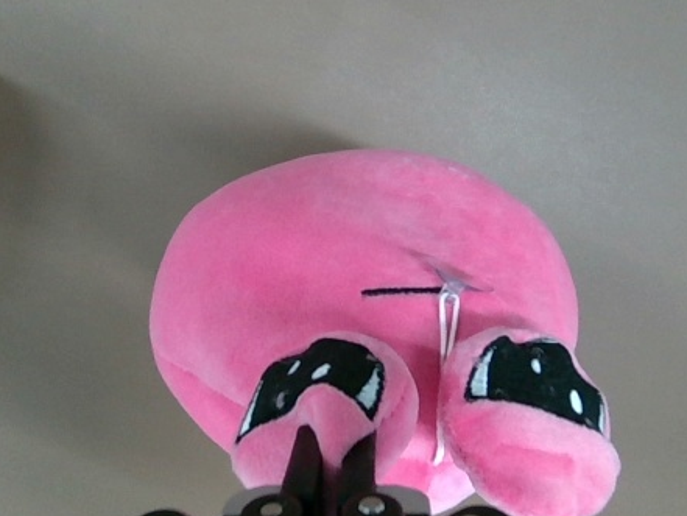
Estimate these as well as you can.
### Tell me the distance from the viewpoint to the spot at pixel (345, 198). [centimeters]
23.3 centimetres

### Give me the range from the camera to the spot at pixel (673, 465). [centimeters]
50.1 centimetres

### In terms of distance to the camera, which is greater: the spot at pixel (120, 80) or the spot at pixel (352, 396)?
the spot at pixel (120, 80)

